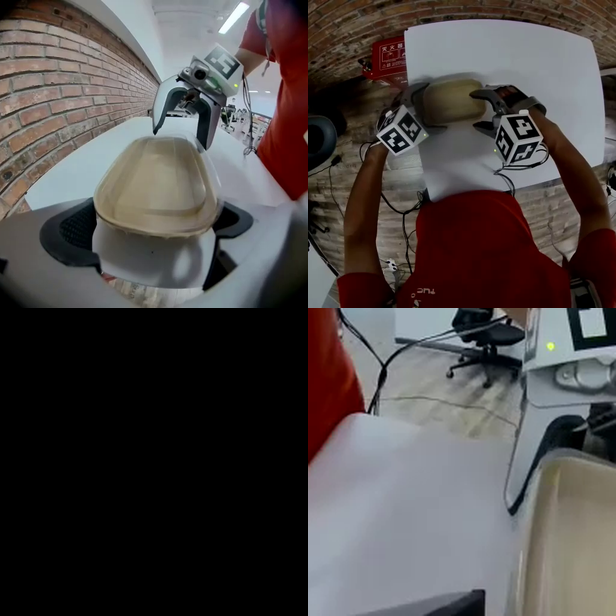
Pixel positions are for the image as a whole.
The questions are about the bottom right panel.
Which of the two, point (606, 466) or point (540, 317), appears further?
point (606, 466)

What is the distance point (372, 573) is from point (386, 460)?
4.54 inches

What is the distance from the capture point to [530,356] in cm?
15.3

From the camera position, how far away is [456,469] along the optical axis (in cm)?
23.5

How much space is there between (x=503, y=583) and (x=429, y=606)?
9.6 cm

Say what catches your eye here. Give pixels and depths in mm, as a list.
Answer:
- tray (597, 565): 140 mm

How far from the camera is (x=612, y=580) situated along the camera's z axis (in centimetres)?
13.0

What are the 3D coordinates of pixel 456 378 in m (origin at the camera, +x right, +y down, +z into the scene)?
(-0.082, -0.765, 2.149)

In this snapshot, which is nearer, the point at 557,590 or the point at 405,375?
the point at 557,590

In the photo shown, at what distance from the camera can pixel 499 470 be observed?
0.754ft

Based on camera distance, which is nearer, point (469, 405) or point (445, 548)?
point (445, 548)

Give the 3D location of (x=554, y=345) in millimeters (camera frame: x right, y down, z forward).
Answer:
(52, -76, 129)

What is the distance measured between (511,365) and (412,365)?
0.999m

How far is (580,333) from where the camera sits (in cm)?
12.3

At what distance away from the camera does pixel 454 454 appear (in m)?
0.250

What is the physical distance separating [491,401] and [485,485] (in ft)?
5.709

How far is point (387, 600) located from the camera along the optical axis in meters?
0.156

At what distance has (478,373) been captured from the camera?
7.232 feet
